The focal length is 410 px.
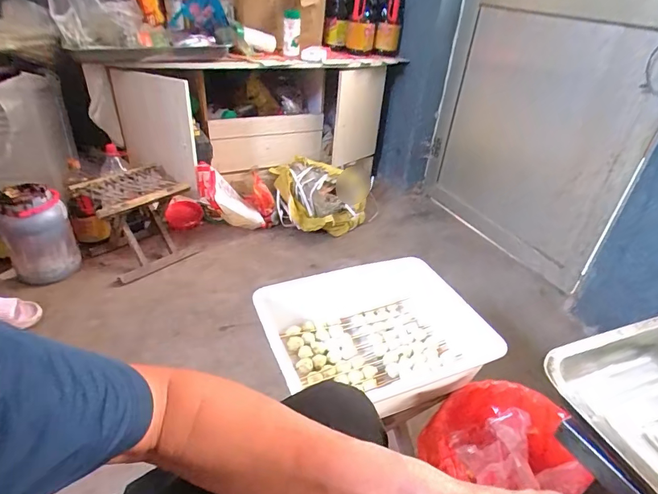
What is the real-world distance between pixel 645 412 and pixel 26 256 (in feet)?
4.49

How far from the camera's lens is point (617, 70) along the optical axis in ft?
3.56

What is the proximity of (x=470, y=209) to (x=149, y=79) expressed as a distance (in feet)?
3.86

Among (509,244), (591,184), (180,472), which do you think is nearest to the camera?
(180,472)

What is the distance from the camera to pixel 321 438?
301 millimetres

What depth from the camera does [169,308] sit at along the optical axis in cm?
116.3

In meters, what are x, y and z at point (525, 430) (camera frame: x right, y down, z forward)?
(0.325, 0.303, 0.673)

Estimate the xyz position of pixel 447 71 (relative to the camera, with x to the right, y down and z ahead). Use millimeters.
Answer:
(469, -691, 1609)

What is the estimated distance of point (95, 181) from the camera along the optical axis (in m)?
1.15

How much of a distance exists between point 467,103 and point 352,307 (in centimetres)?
118.8

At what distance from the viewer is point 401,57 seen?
160.2cm

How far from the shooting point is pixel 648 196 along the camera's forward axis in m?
1.03

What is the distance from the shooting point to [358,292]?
0.79 m

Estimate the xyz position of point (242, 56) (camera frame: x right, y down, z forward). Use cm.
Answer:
(-26.6, -58.3, 124.6)

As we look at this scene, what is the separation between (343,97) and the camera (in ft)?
5.02

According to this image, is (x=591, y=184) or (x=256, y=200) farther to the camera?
(x=256, y=200)

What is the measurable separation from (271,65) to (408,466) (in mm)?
1366

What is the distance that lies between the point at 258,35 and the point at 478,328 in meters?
1.08

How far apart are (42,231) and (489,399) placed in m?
1.14

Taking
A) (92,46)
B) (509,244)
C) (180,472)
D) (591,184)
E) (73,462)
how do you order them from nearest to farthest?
1. (73,462)
2. (180,472)
3. (92,46)
4. (591,184)
5. (509,244)

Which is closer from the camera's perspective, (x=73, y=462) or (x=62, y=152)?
(x=73, y=462)

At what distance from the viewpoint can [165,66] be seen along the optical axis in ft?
4.09

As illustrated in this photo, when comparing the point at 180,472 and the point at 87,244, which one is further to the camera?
the point at 87,244
